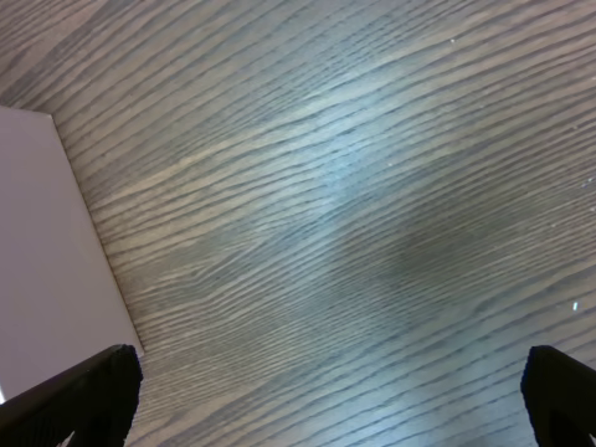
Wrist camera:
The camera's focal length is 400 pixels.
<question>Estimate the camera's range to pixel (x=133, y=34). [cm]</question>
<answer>I'd estimate 27.8 cm.</answer>
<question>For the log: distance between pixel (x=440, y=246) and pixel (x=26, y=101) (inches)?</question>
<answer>Roughly 12.1 in.</answer>
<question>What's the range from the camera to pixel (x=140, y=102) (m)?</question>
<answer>That's 0.282 m.</answer>
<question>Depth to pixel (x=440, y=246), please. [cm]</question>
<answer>I'd say 25.2 cm.</answer>
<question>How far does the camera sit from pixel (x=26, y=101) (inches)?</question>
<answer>Close to 11.8 in.</answer>
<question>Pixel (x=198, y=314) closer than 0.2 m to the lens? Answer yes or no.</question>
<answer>No</answer>
